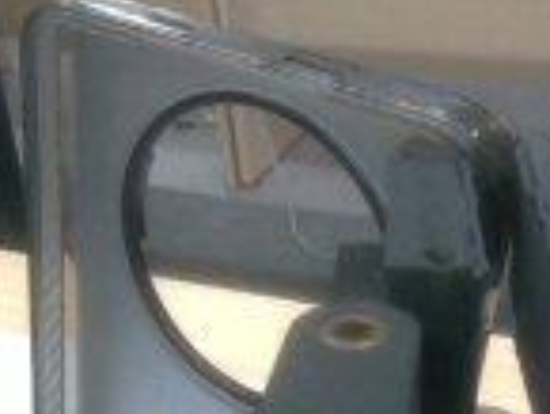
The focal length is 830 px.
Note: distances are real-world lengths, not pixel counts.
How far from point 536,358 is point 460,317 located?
0.014m

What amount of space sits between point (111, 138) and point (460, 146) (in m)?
0.073

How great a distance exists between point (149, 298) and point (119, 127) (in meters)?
0.036

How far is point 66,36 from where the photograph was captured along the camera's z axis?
15.1 cm

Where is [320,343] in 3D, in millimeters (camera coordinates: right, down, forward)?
(4, 11, 69)

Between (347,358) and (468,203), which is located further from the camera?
(468,203)

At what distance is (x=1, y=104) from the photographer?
4.941 ft

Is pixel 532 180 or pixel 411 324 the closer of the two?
pixel 411 324

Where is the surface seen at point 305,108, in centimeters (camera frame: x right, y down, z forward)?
(0.5, -1.6, 13.2)

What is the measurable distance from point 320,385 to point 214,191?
1966mm

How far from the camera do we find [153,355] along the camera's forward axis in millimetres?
176

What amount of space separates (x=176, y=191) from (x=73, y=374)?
73.74 inches

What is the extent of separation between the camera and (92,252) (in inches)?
6.76

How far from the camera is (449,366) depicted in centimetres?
8.0

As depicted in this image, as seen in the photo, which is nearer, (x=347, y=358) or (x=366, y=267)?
(x=347, y=358)

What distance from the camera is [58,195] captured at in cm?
16.9

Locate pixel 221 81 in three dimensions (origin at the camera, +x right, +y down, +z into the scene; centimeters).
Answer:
(-0.8, -2.1, 14.0)

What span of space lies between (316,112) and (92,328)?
7.5 cm

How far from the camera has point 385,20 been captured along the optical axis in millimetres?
1664

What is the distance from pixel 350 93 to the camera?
124mm

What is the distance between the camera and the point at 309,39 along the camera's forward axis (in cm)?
175.5
